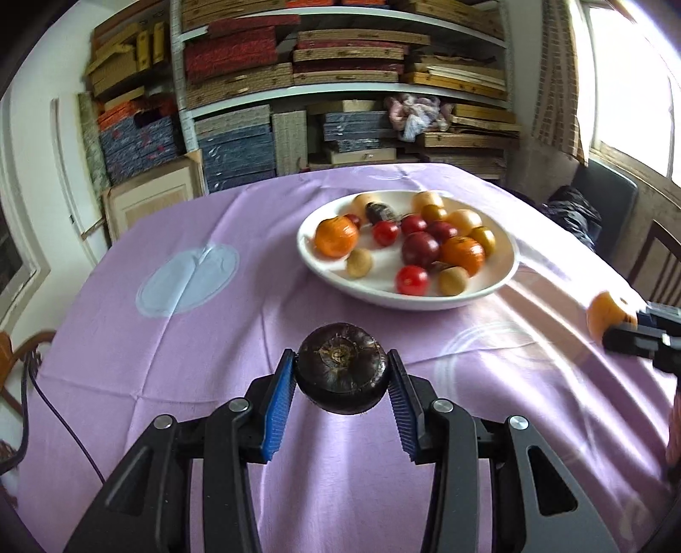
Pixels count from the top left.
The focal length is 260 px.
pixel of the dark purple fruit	(341,368)
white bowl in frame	yes
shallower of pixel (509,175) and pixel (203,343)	pixel (203,343)
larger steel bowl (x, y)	not in view
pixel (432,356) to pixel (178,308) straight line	26.7 cm
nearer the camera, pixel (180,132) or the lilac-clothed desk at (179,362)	the lilac-clothed desk at (179,362)
